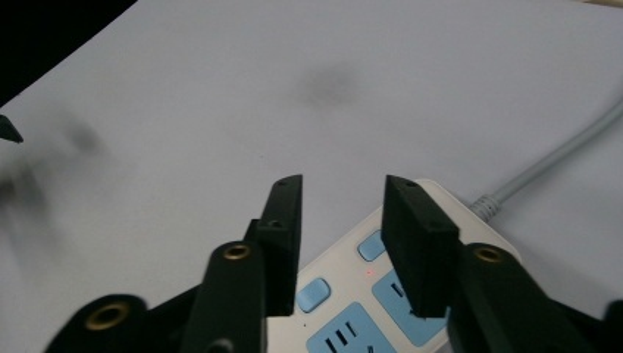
<question>Depth estimate for pixel x=276, y=58, please.
(A) 0.183 m
(B) 0.323 m</question>
<answer>B</answer>
<question>Checking: how far is pixel x=438, y=271 from my camera right now?
(A) 0.034 m
(B) 0.073 m
(C) 0.016 m
(D) 0.007 m</question>
<answer>B</answer>
<question>Is pixel x=354, y=153 farther from the camera than pixel x=379, y=222?
(A) No
(B) Yes</question>
<answer>B</answer>
<question>Give me the depth of pixel x=83, y=133.
(A) 0.365 m
(B) 0.182 m</question>
<answer>A</answer>
<question>Estimate the extra distance from the camera to pixel x=85, y=169 compared with pixel x=175, y=256.
(A) 0.126 m
(B) 0.087 m
(C) 0.060 m
(D) 0.042 m</question>
<answer>B</answer>
